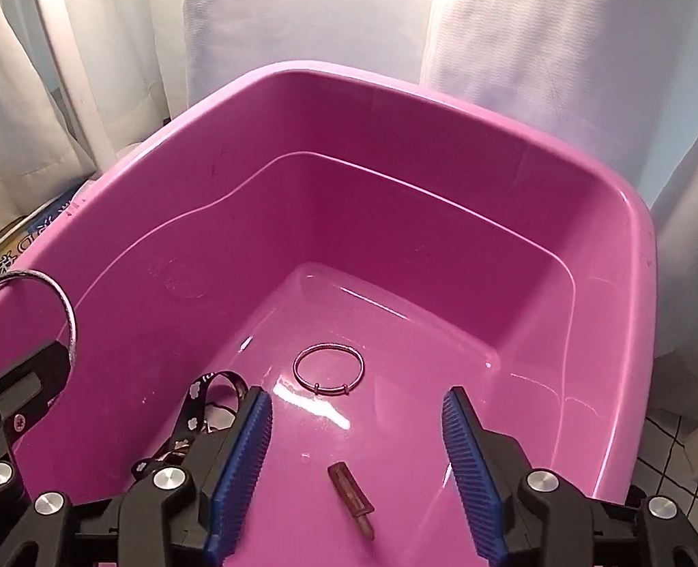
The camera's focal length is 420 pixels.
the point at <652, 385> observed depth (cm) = 29.0
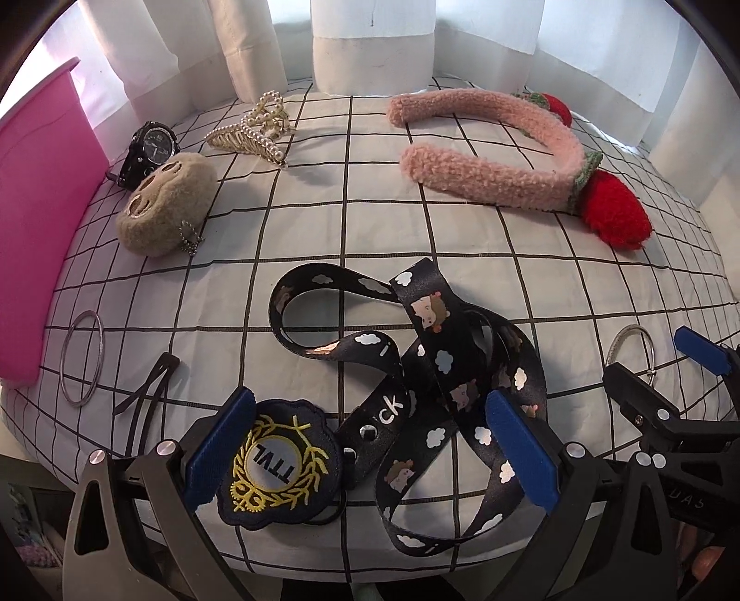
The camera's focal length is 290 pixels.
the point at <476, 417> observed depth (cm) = 10.4
